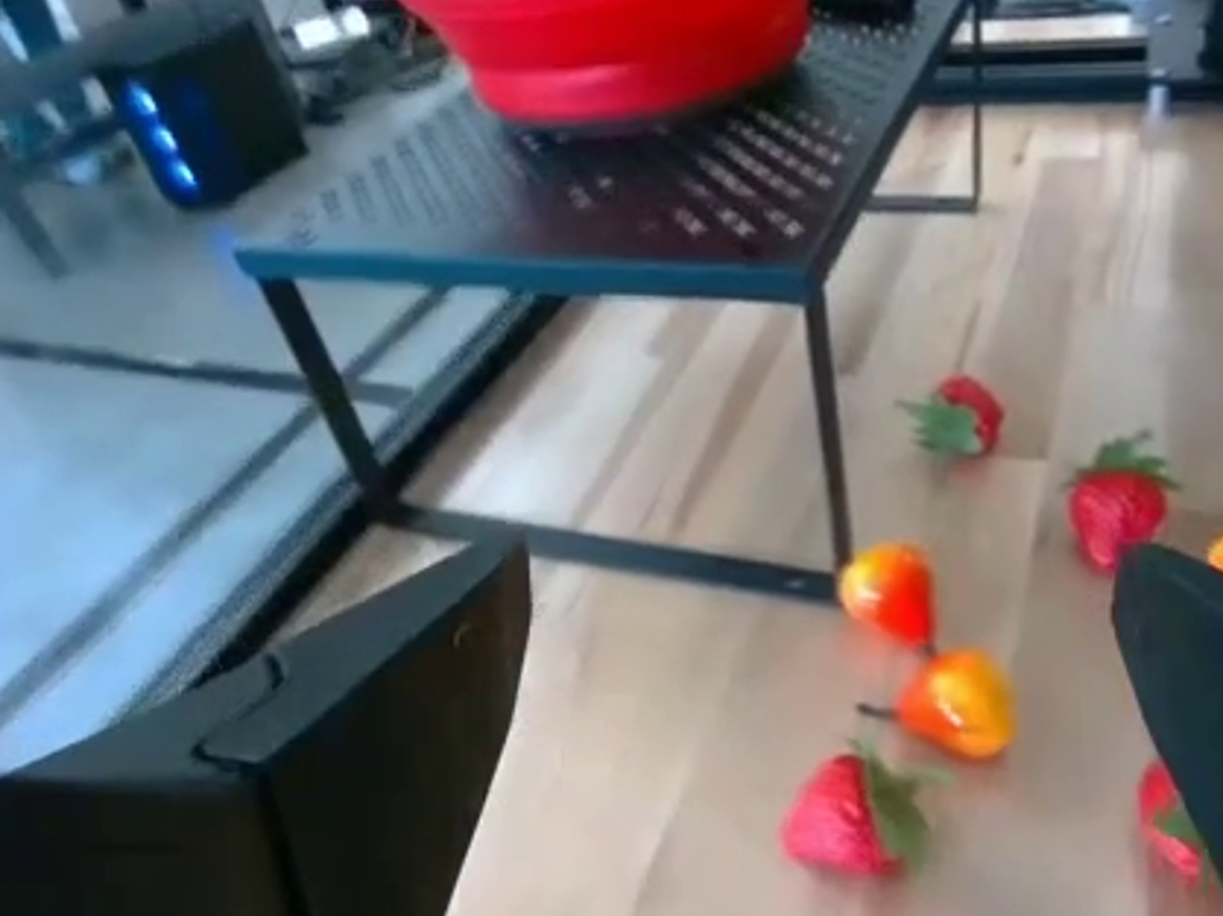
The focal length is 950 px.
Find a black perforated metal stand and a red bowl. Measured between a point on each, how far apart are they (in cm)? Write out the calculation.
Black perforated metal stand: pixel (697, 209), depth ≈ 30.3 cm
Red bowl: pixel (612, 45), depth ≈ 32.4 cm
Gap in the image plane ≈ 6.9 cm
Depth gap = 32.4 - 30.3 = 2.1 cm
Distance = √(gap in the image plane² + depth gap²) = √(6.9² + 2.1²) = 7.2 cm
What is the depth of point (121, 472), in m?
1.964
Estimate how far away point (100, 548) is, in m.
1.778
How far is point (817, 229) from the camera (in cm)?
28.0
